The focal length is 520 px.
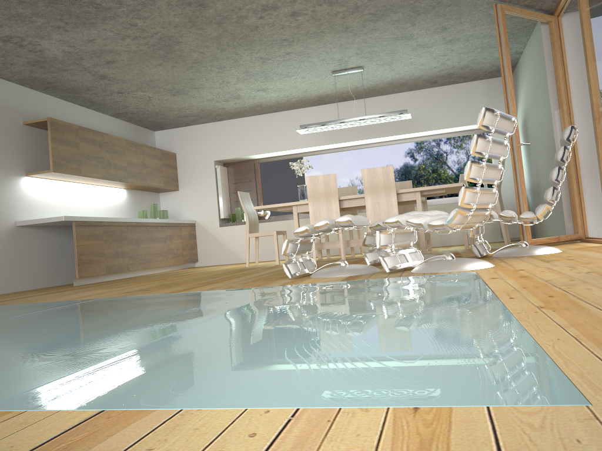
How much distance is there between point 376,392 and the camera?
0.92 meters

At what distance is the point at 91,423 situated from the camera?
35.2 inches

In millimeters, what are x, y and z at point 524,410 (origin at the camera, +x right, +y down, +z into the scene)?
(328, 295, 764)

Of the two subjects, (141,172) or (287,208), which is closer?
(287,208)

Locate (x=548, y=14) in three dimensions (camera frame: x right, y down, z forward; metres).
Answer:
(2.61, -2.06, 5.49)

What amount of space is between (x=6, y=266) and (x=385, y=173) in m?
4.33

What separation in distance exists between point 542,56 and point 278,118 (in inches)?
172

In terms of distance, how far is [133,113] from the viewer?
795cm

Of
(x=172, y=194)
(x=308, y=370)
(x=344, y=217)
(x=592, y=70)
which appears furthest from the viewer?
(x=172, y=194)

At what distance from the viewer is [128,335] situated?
1858mm

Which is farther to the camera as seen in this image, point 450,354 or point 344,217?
point 344,217

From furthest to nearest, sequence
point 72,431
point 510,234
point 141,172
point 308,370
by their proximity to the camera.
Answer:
point 141,172 → point 510,234 → point 308,370 → point 72,431

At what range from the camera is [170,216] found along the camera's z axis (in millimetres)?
9115

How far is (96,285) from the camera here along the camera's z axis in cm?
577

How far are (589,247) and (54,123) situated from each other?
5.83 m

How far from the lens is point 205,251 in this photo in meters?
8.92

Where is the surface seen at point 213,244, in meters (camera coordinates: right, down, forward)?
(-1.49, 0.59, 8.89)

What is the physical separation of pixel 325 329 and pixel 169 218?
25.9 feet

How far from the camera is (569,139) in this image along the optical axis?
3983 mm

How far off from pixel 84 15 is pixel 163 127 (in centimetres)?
438

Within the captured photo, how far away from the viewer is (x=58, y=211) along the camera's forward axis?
21.9ft

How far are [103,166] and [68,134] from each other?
0.74m
